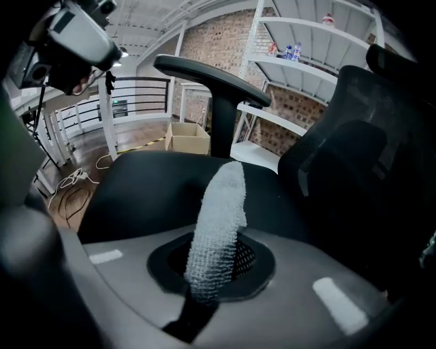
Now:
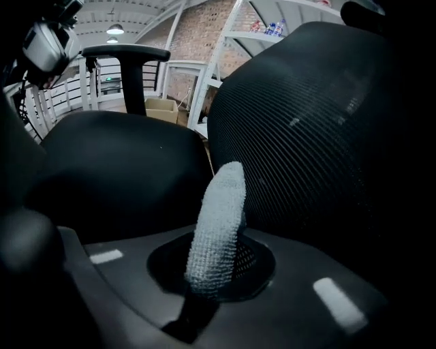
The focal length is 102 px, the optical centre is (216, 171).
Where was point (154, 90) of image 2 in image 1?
[165, 112]
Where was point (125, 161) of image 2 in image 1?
[276, 219]
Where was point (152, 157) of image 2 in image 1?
[283, 207]
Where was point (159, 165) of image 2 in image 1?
[290, 213]
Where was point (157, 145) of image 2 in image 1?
[275, 195]
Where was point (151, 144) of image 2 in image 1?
[273, 195]
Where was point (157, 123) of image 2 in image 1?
[256, 169]
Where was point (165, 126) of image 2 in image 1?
[261, 171]
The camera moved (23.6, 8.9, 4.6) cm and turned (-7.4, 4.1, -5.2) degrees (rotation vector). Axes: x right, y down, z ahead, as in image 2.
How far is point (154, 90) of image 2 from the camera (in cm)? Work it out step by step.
Same point in image 1: (165, 112)
Lens distortion: too large to triangulate
Depth ≈ 196.8 cm
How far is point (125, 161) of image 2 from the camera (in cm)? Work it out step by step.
Same point in image 1: (276, 219)
Lens distortion: too large to triangulate
Depth ≈ 13.3 cm
